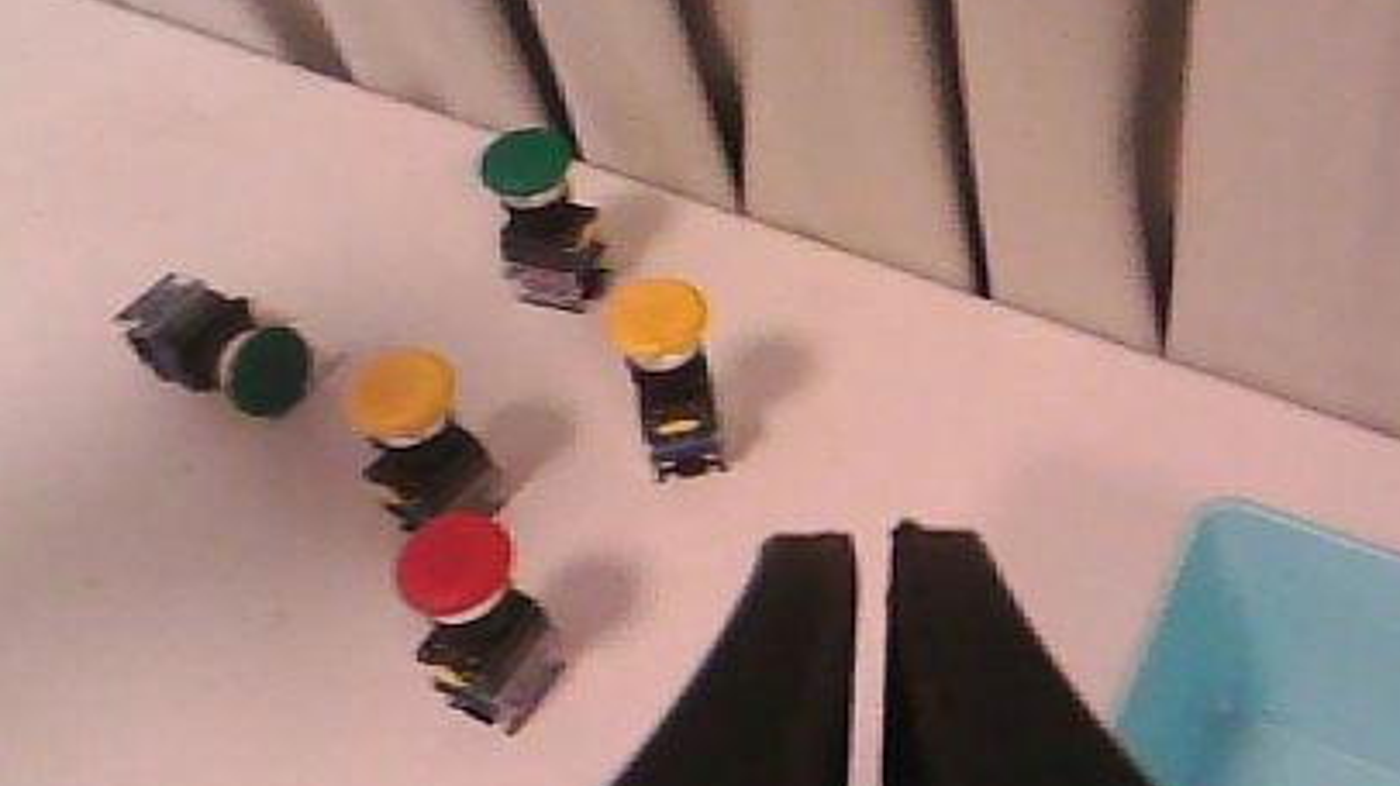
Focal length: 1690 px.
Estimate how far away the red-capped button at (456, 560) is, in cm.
52.0
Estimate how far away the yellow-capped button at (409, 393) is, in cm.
61.6
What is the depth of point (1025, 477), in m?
0.657
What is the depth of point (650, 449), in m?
0.653
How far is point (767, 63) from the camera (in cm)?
68.1
